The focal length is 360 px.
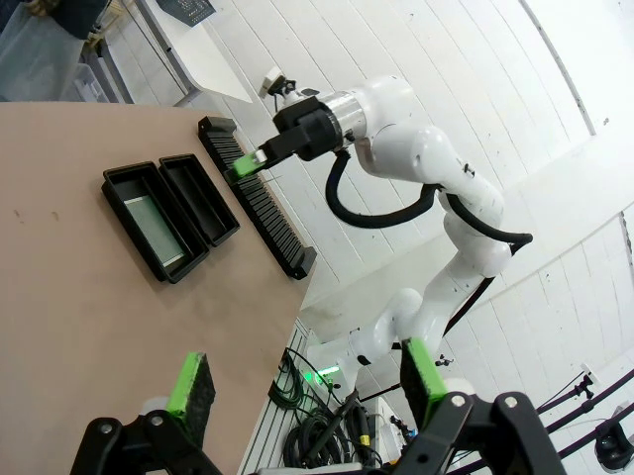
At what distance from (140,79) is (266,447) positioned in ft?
7.825

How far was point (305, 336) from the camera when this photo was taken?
112.6 centimetres

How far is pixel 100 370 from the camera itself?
1.035ft

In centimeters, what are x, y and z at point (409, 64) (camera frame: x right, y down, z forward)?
(52.0, -98.0, 176.7)

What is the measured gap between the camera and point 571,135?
1.657m

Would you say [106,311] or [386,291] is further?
[386,291]

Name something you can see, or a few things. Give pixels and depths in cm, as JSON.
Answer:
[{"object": "long rack", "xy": [260, 209], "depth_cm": 89.9}]

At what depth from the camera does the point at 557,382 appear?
6.637ft

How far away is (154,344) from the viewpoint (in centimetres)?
40.7

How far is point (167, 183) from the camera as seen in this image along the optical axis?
58.1 cm

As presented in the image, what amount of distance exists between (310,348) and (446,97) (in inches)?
59.79

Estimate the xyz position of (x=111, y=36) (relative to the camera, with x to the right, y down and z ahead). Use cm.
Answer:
(-151.5, -153.0, 203.7)

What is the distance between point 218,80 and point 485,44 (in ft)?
4.866

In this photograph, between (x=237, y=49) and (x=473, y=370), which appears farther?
(x=473, y=370)

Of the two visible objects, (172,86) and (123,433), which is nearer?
(123,433)

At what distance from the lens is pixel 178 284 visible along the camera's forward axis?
1.685ft

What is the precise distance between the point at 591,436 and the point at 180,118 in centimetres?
126.0

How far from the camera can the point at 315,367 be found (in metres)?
1.004
